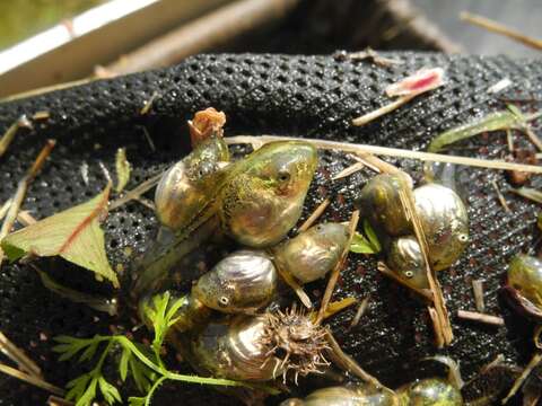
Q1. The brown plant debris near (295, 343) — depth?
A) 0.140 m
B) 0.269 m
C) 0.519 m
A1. A) 0.140 m

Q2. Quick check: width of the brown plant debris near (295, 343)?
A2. 0.010 m

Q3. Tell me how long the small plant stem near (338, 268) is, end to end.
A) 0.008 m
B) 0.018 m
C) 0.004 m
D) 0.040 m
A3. B) 0.018 m

